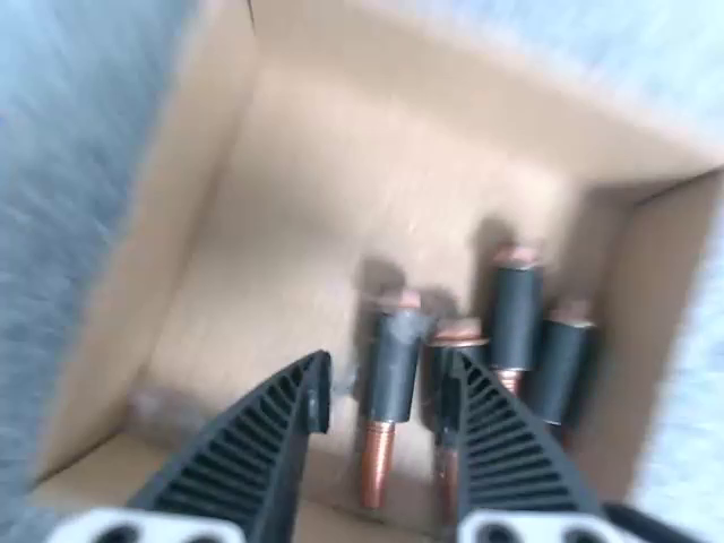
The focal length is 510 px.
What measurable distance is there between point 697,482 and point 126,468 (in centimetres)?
20.0

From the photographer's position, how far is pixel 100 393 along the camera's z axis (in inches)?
5.64

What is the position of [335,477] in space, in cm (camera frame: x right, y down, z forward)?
(-1.4, 7.2, 17.8)

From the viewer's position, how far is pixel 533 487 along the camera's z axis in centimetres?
8.3

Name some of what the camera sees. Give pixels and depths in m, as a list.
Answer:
- brown cardboard box (194, 238): 0.172 m

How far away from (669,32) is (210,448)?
0.220 metres

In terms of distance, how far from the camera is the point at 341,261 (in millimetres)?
182

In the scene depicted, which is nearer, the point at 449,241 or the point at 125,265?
the point at 125,265

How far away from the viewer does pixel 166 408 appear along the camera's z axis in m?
0.173

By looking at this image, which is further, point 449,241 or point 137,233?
point 449,241

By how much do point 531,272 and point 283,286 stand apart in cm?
8.5

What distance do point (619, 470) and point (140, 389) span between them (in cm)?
15.4

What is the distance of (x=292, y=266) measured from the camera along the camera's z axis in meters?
0.180

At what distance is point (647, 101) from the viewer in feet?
0.649

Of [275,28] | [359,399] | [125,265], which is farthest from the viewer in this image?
[359,399]

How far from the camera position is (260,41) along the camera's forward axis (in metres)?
0.169

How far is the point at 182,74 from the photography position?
131mm

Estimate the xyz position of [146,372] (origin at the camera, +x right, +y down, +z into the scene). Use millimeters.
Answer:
(-77, 34, 173)
